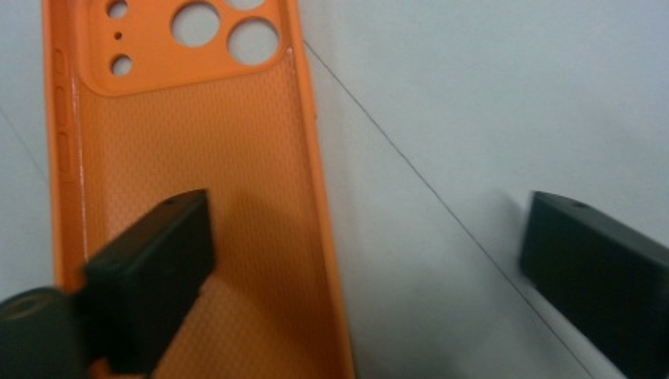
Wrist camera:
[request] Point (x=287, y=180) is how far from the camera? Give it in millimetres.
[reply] about 104 millimeters
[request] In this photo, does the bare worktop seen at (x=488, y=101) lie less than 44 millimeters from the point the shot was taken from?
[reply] no
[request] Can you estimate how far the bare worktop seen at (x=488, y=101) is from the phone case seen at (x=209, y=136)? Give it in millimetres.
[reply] about 87 millimeters
